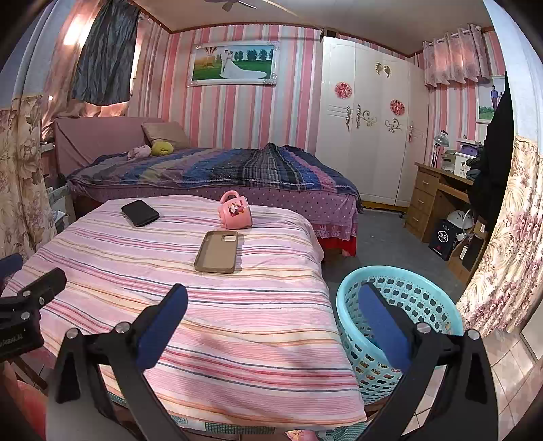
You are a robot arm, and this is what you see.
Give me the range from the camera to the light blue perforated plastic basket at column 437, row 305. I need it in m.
0.296 m
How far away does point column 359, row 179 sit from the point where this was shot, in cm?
240.1 cm
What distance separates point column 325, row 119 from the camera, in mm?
2140 mm
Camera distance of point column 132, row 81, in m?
1.611 m
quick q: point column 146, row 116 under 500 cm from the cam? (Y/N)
Y
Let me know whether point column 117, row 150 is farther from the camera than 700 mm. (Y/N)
Y
